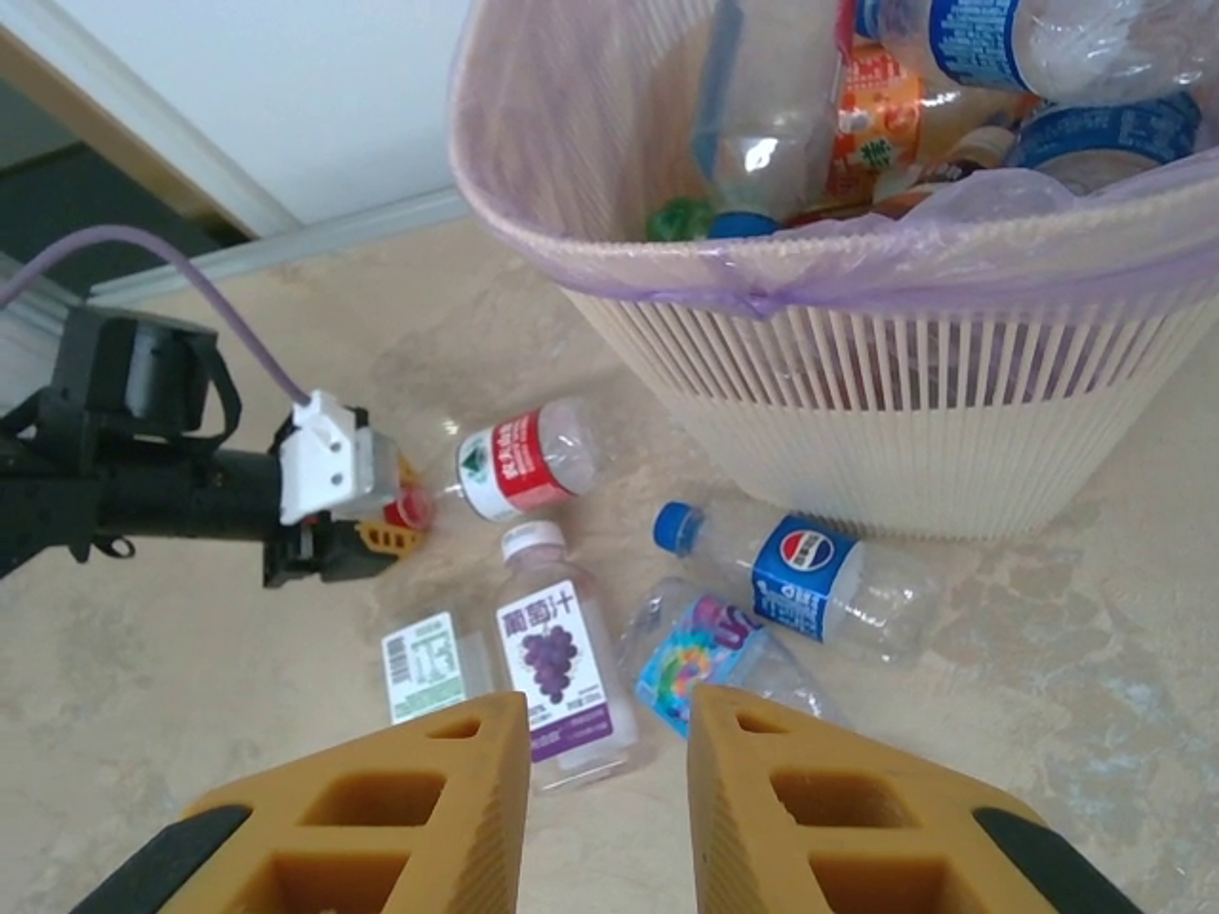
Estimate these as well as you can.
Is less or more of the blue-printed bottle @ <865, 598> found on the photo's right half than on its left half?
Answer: more
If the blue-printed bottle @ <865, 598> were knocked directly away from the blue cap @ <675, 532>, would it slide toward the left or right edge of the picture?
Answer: right
